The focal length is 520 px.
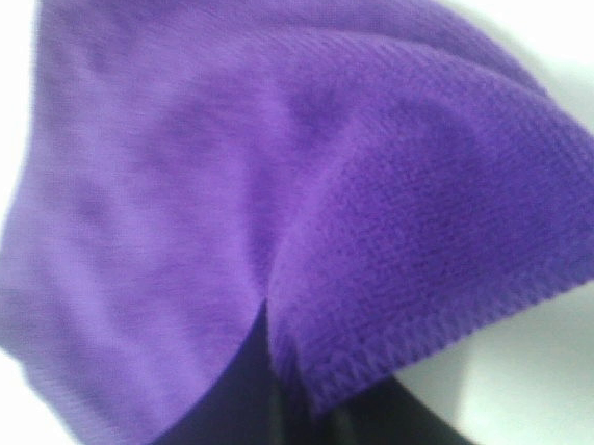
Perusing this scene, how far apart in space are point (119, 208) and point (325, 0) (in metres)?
0.09

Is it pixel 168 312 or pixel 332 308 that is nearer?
pixel 332 308

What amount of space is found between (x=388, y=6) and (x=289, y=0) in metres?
0.03

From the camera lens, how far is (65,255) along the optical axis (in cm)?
18.0

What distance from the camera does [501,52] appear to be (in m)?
0.11

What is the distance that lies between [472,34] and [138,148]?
9.5 centimetres

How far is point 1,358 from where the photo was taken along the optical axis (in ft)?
0.69

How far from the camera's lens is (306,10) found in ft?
0.40

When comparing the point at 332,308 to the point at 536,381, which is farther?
the point at 536,381

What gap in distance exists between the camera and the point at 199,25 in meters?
0.14

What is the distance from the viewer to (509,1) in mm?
109

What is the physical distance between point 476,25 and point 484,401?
0.09 meters

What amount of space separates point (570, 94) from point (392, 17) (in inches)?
1.60

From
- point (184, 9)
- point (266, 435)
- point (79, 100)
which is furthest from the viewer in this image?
point (79, 100)

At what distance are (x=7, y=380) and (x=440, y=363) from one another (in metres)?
0.18

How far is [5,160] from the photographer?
19.8 cm

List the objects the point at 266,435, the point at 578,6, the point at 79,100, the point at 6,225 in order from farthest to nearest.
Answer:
the point at 6,225
the point at 79,100
the point at 578,6
the point at 266,435

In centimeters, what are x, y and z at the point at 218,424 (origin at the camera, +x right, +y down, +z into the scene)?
(-1.0, 2.7, 7.1)

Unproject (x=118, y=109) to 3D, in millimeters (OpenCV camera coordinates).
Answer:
(-54, -34, 156)

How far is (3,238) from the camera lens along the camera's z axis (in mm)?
200

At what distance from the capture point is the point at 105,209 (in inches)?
6.55

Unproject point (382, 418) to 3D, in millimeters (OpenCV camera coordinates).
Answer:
(12, 27, 73)

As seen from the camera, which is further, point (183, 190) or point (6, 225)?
point (6, 225)
